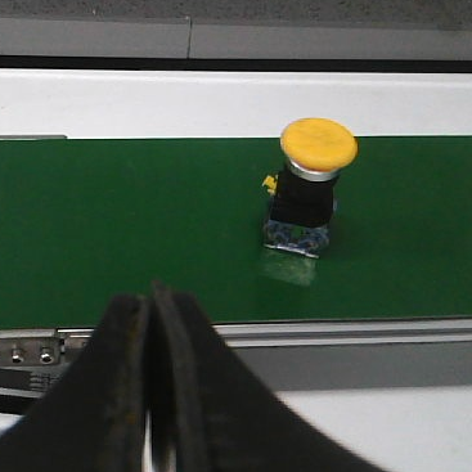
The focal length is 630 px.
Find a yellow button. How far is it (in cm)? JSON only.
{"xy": [318, 144], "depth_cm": 33.4}
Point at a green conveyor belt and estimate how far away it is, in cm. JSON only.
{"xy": [49, 225], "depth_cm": 37.6}
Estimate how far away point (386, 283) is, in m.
0.353
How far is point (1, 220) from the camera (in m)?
0.377
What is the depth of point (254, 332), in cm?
33.4
